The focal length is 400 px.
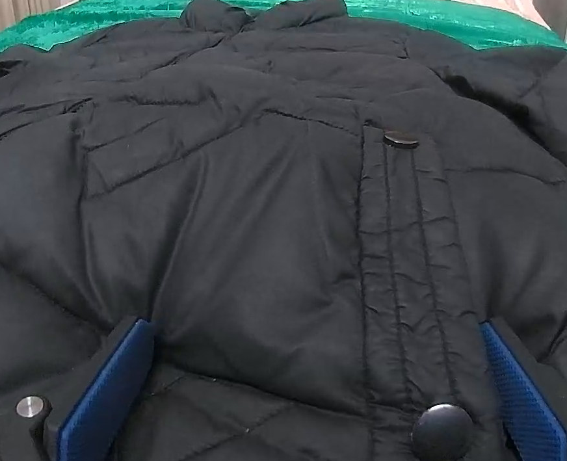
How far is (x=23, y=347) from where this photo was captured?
0.286ft

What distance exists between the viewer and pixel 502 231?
0.362ft

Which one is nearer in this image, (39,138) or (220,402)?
(220,402)

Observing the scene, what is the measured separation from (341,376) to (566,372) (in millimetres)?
65

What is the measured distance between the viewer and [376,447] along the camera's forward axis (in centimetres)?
7.5

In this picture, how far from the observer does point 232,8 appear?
1.277 feet

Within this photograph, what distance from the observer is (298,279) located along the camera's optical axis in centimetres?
9.9

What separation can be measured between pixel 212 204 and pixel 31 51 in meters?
0.38

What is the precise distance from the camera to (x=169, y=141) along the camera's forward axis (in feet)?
0.45

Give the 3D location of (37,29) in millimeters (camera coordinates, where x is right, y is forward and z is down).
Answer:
(-510, 627, -396)

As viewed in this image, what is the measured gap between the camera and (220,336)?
0.09m

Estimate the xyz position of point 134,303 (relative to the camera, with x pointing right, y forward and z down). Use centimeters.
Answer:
(-4.0, 10.2, 2.0)

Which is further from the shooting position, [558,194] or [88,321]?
[558,194]

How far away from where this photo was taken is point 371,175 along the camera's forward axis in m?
0.12

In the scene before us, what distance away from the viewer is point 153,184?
0.399 ft

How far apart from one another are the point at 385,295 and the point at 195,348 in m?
0.05

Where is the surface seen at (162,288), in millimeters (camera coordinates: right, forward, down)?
(-32, 103, 16)

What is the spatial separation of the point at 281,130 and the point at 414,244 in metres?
0.06

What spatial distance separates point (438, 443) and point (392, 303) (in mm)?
37

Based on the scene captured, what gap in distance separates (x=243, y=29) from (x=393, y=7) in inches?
16.20

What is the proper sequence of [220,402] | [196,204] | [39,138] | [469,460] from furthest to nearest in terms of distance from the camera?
[39,138], [196,204], [220,402], [469,460]

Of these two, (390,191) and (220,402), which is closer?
(220,402)

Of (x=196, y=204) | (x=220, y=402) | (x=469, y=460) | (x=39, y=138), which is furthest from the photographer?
(x=39, y=138)
